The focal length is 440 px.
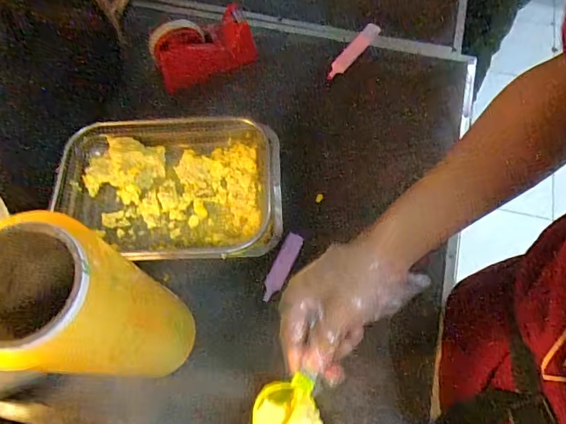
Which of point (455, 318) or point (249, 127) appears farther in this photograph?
point (249, 127)

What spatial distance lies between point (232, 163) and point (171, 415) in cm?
35.2

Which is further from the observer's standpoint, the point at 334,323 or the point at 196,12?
the point at 196,12

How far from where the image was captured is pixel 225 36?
70.3 cm

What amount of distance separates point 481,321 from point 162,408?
396mm

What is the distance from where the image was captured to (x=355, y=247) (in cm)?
37.0

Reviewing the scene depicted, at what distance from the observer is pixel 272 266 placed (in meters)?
0.592

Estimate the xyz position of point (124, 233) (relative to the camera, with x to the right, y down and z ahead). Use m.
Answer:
(-0.226, 0.031, 0.622)

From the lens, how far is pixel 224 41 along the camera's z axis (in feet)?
2.308

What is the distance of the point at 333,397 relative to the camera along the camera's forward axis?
21.31 inches

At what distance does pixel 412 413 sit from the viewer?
1.752 ft

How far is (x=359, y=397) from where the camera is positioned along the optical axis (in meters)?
0.543

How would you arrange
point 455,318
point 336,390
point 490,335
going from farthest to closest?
1. point 336,390
2. point 455,318
3. point 490,335

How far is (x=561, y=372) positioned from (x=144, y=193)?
1.790ft

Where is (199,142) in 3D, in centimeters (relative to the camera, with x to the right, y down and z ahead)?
(-12.8, -10.7, 66.7)

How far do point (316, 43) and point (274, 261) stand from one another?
1.289ft

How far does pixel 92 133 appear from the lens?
637 millimetres

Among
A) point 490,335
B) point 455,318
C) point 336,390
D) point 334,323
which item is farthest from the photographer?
point 336,390

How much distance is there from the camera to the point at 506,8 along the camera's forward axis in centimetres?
96.7

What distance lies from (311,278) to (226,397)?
0.263m

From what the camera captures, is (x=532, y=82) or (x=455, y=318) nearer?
(x=532, y=82)

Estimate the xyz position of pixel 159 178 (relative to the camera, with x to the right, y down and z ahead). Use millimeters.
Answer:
(-190, -52, 673)

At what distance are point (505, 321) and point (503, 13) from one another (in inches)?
33.33
